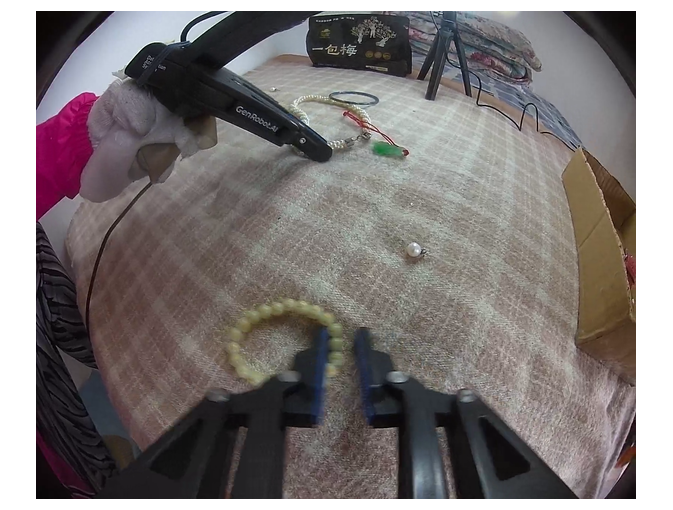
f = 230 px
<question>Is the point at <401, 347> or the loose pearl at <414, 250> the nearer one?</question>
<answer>The point at <401, 347></answer>
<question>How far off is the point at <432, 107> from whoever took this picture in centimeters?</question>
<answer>24.9 centimetres</answer>
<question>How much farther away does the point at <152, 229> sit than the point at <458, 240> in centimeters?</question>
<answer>2.4 centimetres</answer>
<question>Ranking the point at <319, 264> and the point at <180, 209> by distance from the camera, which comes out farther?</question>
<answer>The point at <180, 209></answer>
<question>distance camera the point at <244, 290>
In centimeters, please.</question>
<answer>13.4 centimetres</answer>
